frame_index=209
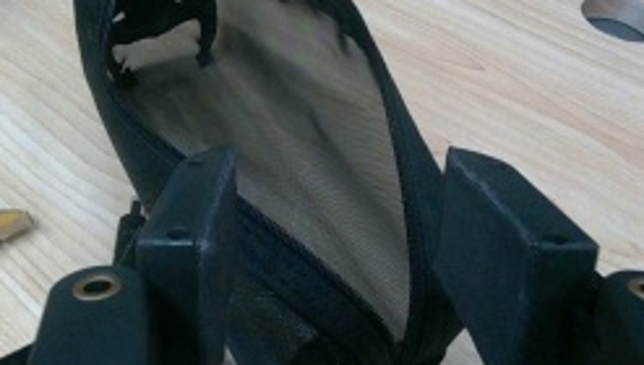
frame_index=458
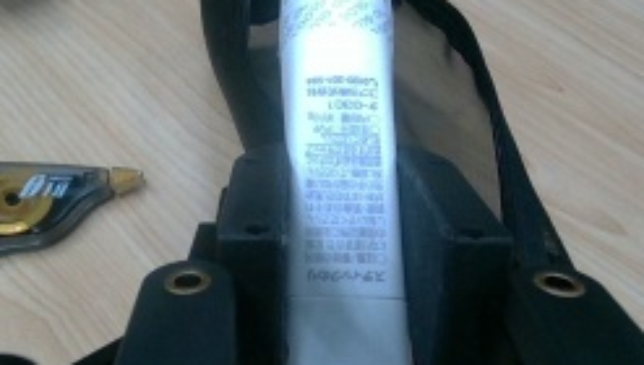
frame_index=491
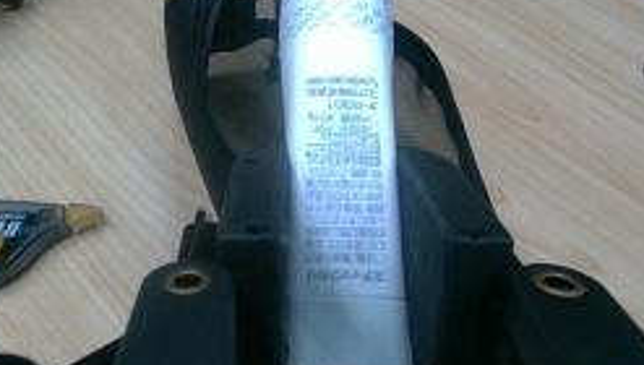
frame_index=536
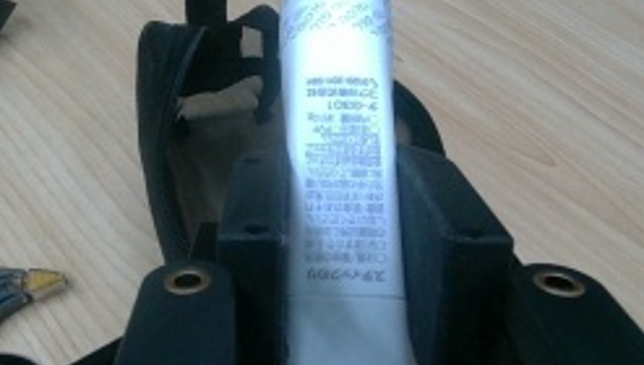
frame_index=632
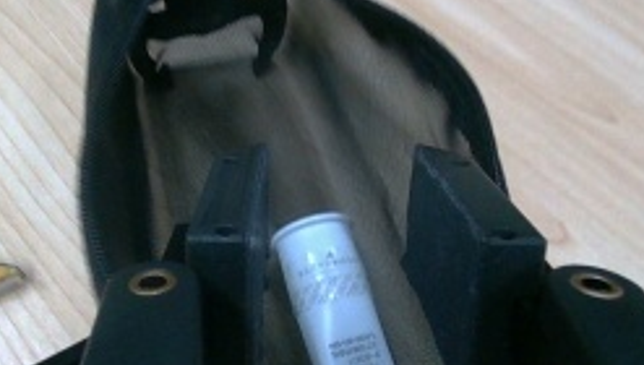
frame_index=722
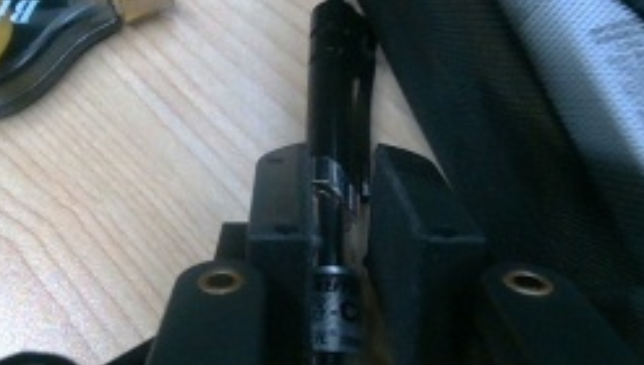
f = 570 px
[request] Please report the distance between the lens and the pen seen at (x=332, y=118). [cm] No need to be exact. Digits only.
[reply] 11
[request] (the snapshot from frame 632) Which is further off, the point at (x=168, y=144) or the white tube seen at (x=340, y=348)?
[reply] point at (x=168, y=144)
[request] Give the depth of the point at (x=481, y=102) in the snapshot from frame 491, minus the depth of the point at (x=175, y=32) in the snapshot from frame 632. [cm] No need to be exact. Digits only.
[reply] 12
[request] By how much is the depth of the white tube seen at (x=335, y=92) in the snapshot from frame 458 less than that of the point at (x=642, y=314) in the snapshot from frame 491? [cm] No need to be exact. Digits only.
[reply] 13
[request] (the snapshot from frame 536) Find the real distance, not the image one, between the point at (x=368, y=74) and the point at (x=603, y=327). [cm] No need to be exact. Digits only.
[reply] 7
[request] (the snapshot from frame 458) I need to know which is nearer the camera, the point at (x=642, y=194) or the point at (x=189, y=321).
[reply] point at (x=189, y=321)
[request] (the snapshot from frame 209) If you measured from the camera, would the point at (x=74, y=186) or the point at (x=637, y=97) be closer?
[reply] point at (x=74, y=186)
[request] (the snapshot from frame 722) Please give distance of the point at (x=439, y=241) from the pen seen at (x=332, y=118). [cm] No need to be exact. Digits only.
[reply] 4
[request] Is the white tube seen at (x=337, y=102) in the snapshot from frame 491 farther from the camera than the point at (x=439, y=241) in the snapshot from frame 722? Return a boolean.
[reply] True
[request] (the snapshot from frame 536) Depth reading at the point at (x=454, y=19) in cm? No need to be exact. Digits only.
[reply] 35
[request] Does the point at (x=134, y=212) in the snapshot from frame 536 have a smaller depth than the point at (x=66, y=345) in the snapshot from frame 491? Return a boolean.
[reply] False
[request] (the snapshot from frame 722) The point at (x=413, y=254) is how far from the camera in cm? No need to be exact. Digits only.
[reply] 8
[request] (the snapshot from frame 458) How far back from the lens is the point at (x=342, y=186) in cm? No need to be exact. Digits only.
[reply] 10
